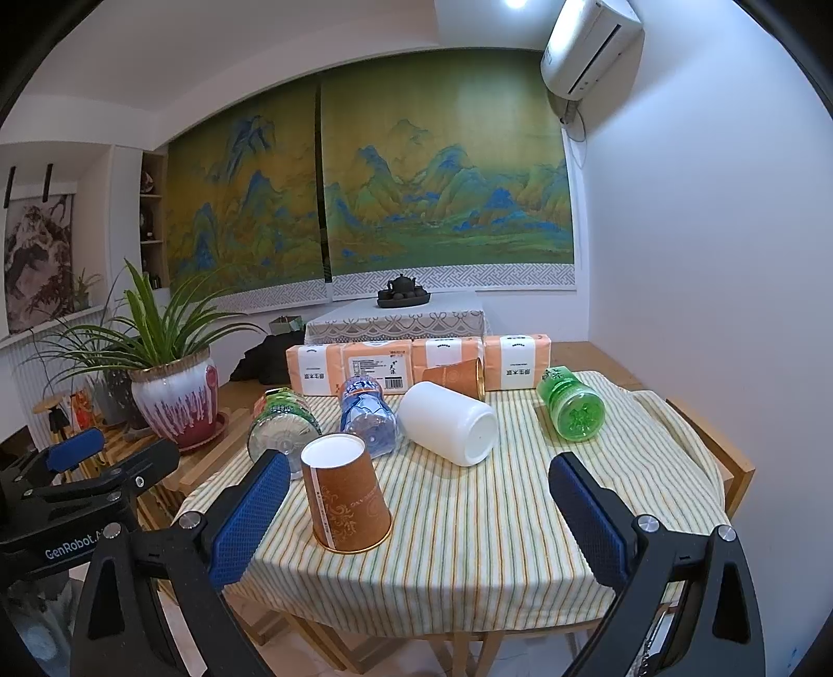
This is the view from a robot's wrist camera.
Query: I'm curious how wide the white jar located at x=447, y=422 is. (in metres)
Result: 0.068 m.
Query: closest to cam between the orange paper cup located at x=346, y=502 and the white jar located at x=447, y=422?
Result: The orange paper cup.
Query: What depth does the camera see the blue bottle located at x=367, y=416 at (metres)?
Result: 0.338 m.
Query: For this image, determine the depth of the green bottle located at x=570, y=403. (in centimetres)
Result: 33.7 cm.
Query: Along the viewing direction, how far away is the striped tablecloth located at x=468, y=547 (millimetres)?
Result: 227 mm.
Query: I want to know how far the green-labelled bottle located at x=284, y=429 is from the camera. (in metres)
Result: 0.306 m.
